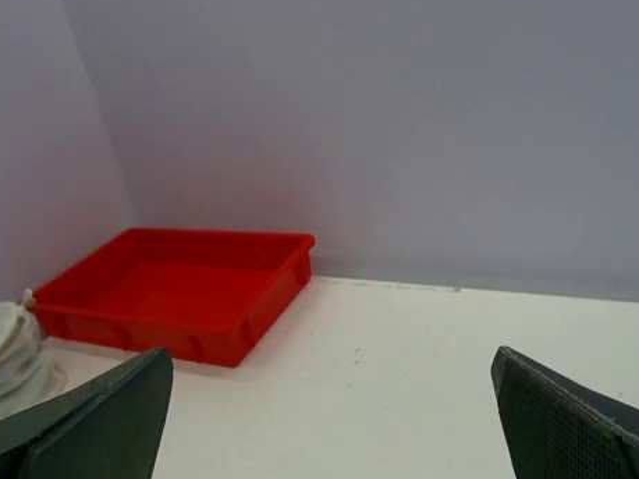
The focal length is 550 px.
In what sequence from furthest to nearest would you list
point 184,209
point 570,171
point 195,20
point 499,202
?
point 184,209
point 195,20
point 499,202
point 570,171

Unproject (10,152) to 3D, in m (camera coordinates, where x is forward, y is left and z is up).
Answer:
(0.939, 0.521, 0.146)

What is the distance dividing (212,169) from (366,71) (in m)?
0.36

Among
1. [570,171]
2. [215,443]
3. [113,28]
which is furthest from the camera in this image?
[113,28]

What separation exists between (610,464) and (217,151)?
97.1 cm

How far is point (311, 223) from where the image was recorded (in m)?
0.98

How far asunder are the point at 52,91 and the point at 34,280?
341mm

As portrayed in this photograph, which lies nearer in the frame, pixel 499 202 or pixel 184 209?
pixel 499 202

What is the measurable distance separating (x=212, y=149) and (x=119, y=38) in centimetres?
25.0

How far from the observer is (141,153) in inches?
43.24

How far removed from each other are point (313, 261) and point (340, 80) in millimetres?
335

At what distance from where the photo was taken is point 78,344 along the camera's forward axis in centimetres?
91.9

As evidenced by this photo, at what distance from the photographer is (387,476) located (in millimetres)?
555

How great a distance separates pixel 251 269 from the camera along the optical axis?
103.2 centimetres

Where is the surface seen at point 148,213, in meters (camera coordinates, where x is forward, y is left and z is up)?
(1.171, 0.361, 0.053)

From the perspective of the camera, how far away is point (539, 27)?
68.9 cm

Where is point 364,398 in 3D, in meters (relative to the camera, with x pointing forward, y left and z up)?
(0.671, -0.055, -0.199)

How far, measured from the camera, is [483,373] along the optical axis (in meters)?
0.67

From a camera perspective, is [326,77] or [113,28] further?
[113,28]

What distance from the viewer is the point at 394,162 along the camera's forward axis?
85.8 cm

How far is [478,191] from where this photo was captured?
816mm

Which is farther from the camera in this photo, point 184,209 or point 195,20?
point 184,209

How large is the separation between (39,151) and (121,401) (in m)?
1.00
